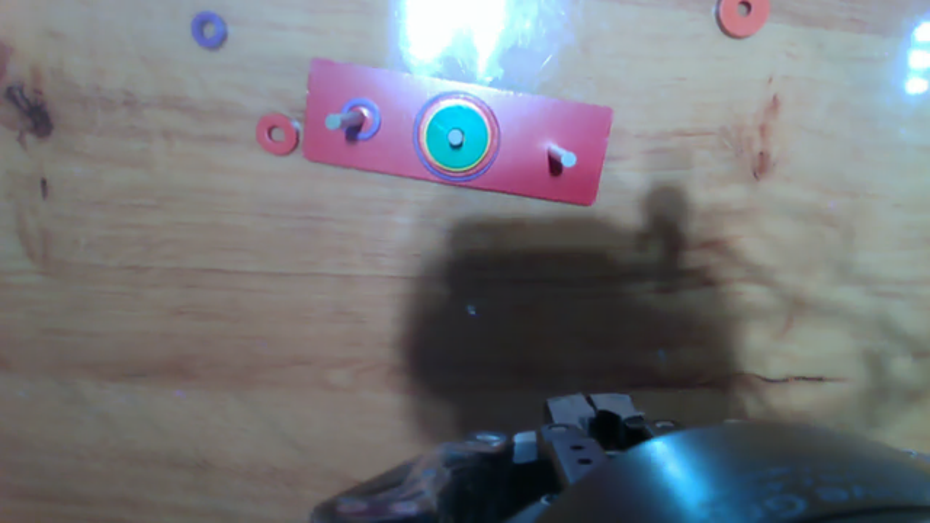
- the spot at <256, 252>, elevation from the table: 0.0 centimetres
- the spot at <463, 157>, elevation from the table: 4.7 centimetres
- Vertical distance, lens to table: 40.9 centimetres
